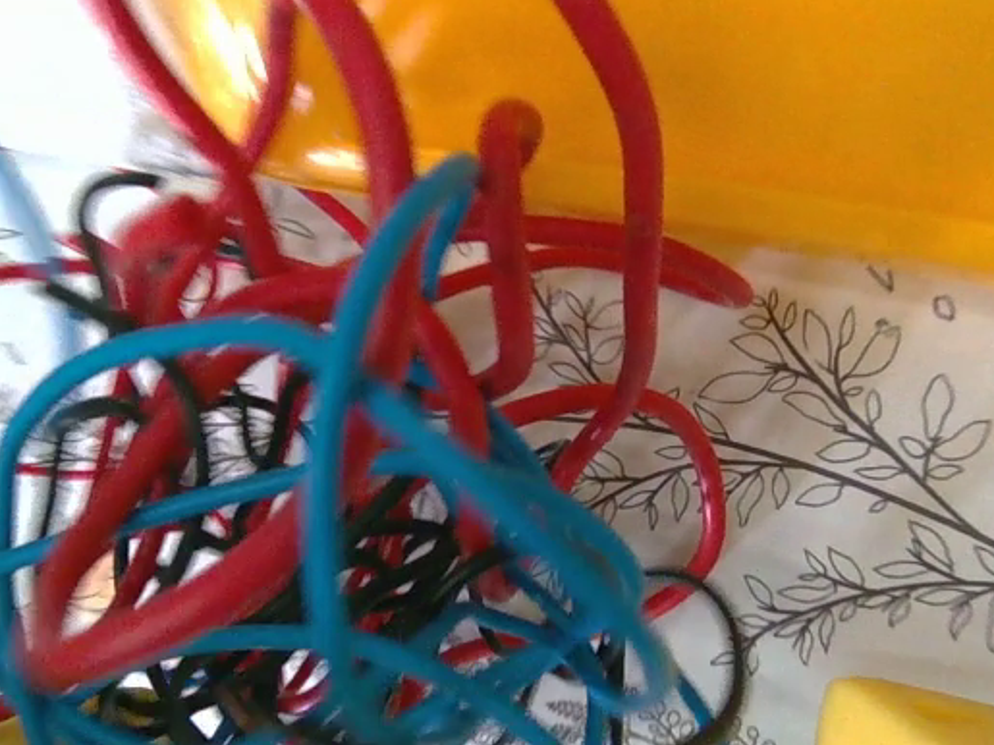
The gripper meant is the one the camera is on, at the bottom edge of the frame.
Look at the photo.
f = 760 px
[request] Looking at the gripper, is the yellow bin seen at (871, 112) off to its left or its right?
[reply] right
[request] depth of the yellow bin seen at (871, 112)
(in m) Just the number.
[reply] 0.093
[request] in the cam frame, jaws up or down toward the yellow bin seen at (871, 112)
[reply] up
